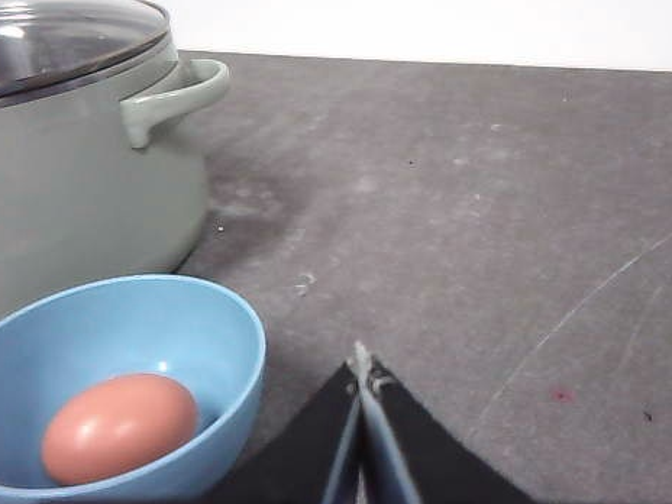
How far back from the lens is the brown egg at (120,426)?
Its depth is about 249 millimetres.
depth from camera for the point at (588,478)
259 millimetres from the camera.
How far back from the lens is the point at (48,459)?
Somewhere near 251 millimetres.
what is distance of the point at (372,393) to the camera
Its depth is about 112 millimetres.
